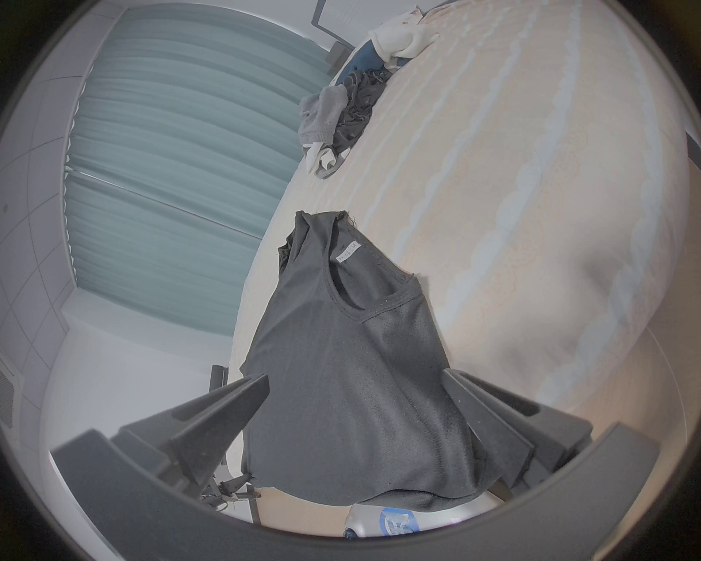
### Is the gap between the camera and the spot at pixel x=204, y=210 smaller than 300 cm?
yes

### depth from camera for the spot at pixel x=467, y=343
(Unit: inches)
3.8 in

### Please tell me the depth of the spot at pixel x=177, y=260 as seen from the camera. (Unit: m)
1.555 m

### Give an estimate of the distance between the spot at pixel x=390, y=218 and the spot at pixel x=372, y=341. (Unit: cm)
12.2 cm

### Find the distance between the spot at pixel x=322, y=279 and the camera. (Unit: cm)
25.4 cm

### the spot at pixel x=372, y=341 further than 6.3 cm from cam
yes

